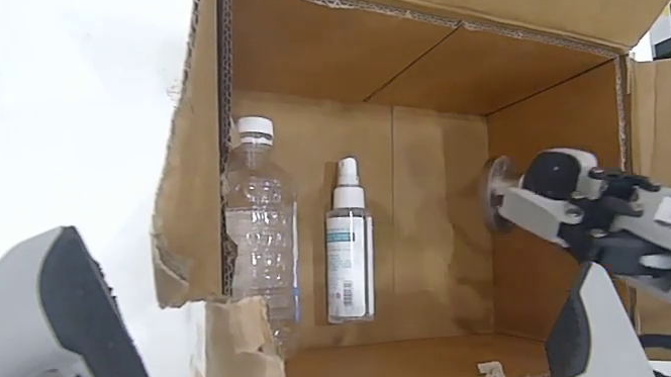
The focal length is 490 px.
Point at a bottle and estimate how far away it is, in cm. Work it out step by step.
Position in the image: (351, 263)
Endpoints: (346, 158), (352, 320)
Size in pixels = sqrt((352 - 346)^2 + (320 - 158)^2) = 162 px
Actual size: about 13.8 cm
Depth = focal length * actual size / size in pixels = 490 * 13.8 / 162 = 41.7 cm
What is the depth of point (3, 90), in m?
0.342
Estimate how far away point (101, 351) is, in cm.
9.2
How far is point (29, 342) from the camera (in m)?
0.080
